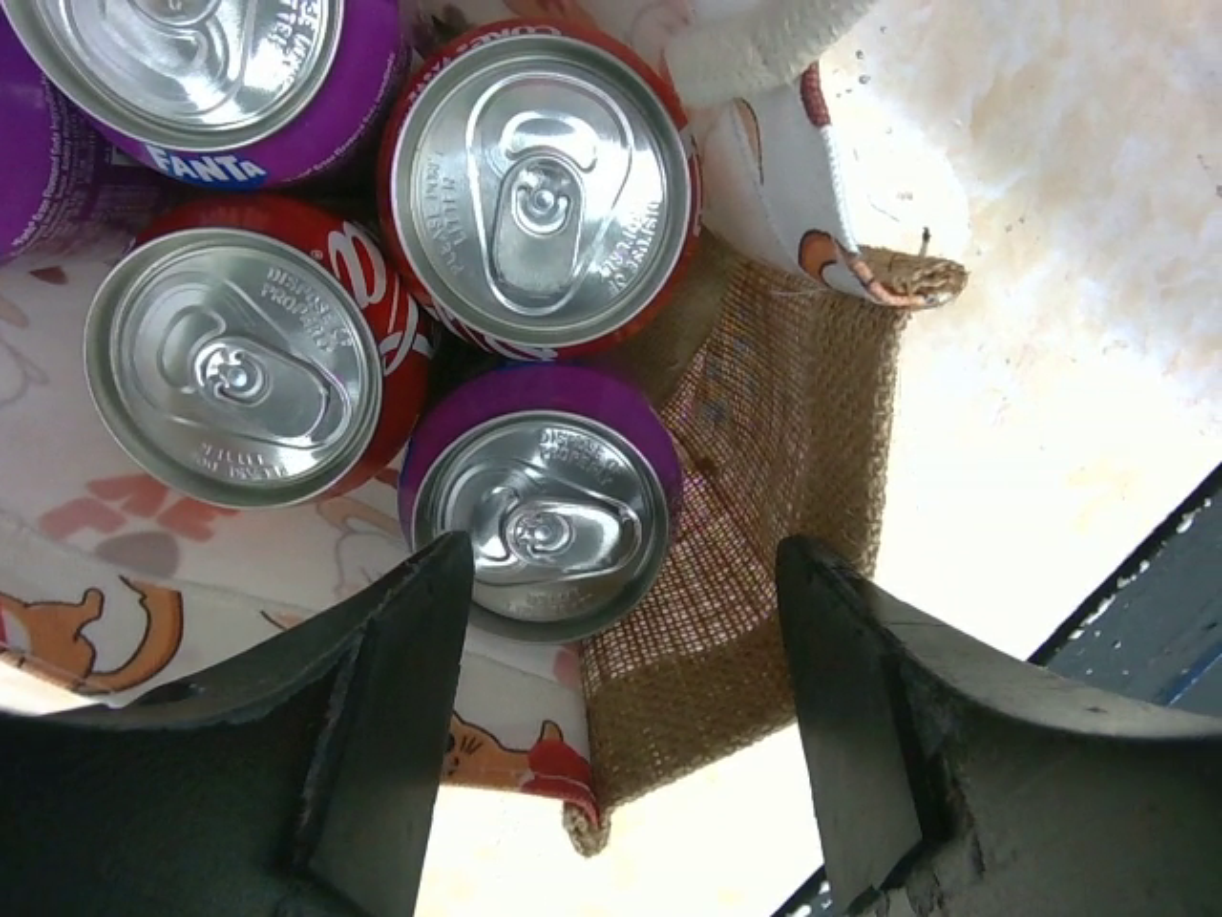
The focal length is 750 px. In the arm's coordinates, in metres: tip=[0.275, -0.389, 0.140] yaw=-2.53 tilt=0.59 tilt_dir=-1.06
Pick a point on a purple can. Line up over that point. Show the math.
Purple can: pixel (548, 463)
Spot straight below the gripper: (624, 549)
Error right in the picture ≈ -0.015 m
Error up in the picture ≈ 0.018 m
Picture right, in the arm's axes = (cos(yaw), sin(yaw)) = (cos(-2.53), sin(-2.53)) = (-0.819, -0.574)
Picture up, in the arm's axes = (-sin(yaw), cos(yaw)) = (0.574, -0.819)
Move = error right * picture right + error up * picture up = -0.015 * (-0.819, -0.574) + 0.018 * (0.574, -0.819) = (0.023, -0.006) m
New position = tip + move = (0.275, -0.389) + (0.023, -0.006) = (0.298, -0.395) m
Distance to move = sqrt(0.023^2 + (-0.006)^2) = 0.024 m
Lined up already (within 0.02 m)? 0.024 >= 0.02, so no
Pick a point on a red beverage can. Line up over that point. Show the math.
Red beverage can: pixel (260, 344)
Spot straight below the gripper: (624, 549)
Error right in the picture ≈ -0.065 m
Error up in the picture ≈ 0.043 m
Picture right, in the arm's axes = (cos(yaw), sin(yaw)) = (cos(-2.53), sin(-2.53)) = (-0.819, -0.574)
Picture up, in the arm's axes = (-sin(yaw), cos(yaw)) = (0.574, -0.819)
Move = error right * picture right + error up * picture up = -0.065 * (-0.819, -0.574) + 0.043 * (0.574, -0.819) = (0.078, 0.002) m
New position = tip + move = (0.275, -0.389) + (0.078, 0.002) = (0.353, -0.387) m
Distance to move = sqrt(0.078^2 + 0.002^2) = 0.078 m
Lined up already (within 0.02 m)? 0.078 >= 0.02, so no
